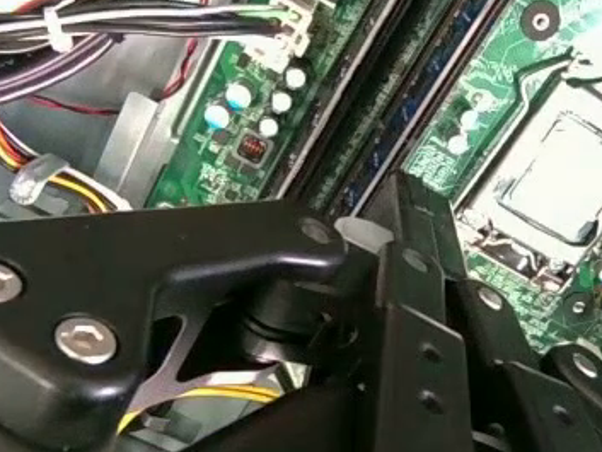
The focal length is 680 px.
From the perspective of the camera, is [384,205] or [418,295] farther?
[384,205]

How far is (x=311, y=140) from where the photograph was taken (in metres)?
0.208

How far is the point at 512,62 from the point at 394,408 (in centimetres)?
16.2

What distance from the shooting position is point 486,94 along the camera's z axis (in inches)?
8.54

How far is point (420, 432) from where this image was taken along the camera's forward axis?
0.252ft

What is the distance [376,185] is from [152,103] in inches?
3.14

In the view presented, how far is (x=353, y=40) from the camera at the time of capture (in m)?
0.205

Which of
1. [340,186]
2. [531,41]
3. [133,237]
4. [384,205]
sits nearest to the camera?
[133,237]

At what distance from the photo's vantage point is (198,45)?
0.744 feet

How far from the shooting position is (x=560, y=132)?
0.705 ft

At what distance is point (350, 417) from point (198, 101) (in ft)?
0.539

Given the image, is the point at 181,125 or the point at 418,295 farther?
the point at 181,125

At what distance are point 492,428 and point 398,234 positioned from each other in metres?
0.051

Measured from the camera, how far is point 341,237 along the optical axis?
0.397 feet

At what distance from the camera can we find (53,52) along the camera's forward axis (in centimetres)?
17.2

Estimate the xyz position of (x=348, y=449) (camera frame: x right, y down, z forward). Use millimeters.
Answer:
(6, 27, 80)

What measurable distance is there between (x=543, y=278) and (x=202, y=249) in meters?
0.175

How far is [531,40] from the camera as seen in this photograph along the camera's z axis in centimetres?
20.9

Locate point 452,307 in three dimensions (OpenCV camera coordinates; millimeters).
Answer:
(29, 15, 125)

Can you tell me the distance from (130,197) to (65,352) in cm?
18.2

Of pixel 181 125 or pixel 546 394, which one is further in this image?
pixel 181 125

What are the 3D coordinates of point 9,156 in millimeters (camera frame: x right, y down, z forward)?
(-87, -21, 210)

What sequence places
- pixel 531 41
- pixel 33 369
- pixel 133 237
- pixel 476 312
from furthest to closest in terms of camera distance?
1. pixel 531 41
2. pixel 476 312
3. pixel 133 237
4. pixel 33 369
